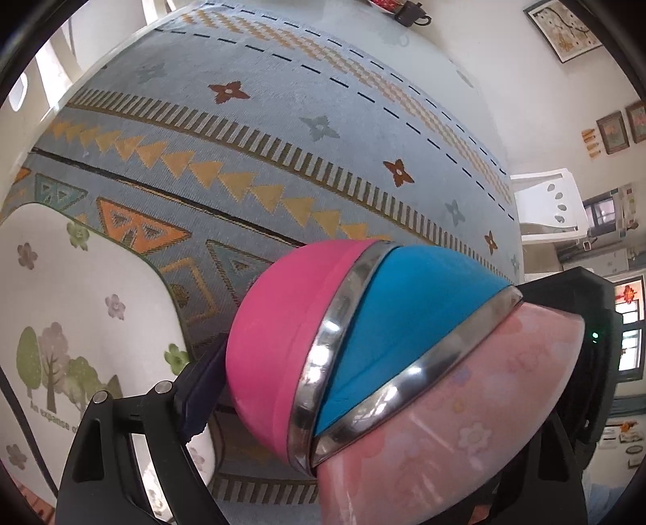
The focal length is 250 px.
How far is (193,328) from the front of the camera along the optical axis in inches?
5.62

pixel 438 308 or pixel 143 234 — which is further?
pixel 143 234

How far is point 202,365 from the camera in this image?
0.277 ft

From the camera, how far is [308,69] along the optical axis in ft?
0.754

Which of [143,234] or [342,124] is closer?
[143,234]

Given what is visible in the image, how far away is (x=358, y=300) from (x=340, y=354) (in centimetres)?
1.6

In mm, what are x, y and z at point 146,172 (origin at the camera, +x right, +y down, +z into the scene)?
(-131, -73, 143)

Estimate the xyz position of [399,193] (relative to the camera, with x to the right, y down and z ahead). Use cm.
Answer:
(8.3, -7.9, 24.2)

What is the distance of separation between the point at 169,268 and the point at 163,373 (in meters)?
0.071

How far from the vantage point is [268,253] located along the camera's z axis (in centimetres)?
17.3

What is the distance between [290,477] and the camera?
0.144m

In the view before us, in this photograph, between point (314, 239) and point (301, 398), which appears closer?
point (301, 398)

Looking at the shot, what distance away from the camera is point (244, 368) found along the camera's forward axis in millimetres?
81

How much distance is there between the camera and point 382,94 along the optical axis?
276 mm

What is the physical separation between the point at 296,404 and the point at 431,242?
0.234m

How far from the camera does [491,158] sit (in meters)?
0.401

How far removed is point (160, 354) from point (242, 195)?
0.124m

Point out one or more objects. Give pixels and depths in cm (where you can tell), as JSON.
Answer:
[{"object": "black mug", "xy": [411, 13]}, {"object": "blue patterned cloth", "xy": [283, 133], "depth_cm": 19.7}, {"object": "pale pink flowered bowl", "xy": [476, 424]}, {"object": "white rectangular plate", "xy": [61, 306]}, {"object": "blue bowl", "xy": [411, 315], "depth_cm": 6.3}]
